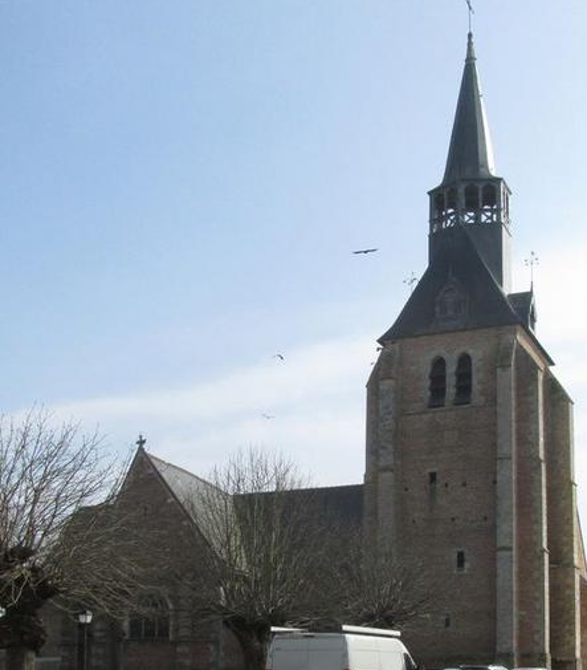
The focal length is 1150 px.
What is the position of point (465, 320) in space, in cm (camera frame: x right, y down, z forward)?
(802, -68, 5370)

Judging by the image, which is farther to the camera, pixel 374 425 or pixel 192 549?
pixel 374 425

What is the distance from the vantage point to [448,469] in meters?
51.9

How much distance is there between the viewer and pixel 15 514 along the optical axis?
2512 centimetres

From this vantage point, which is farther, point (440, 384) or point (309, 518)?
point (440, 384)

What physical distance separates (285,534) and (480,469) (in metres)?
15.5

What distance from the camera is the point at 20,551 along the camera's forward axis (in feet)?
78.6

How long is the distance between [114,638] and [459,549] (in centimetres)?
1638

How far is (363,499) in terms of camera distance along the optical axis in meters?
55.1

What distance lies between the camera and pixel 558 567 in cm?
5111

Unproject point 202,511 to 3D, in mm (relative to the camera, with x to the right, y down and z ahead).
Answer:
(-3720, 7172, 46726)

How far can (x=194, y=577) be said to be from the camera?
37.7 m

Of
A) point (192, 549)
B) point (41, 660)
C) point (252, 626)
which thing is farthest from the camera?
point (41, 660)

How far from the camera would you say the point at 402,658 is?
29.0 metres

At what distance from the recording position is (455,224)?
5595cm

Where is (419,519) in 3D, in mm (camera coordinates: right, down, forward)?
(5680, 8312, 51876)

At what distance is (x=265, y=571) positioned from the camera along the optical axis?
35339 millimetres

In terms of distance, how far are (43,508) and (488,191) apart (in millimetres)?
34818

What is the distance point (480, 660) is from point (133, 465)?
17295 mm

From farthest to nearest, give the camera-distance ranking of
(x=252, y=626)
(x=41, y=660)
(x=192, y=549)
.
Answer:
1. (x=41, y=660)
2. (x=192, y=549)
3. (x=252, y=626)

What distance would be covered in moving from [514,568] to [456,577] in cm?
274

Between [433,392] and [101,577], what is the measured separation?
29231mm

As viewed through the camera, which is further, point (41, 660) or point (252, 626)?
point (41, 660)
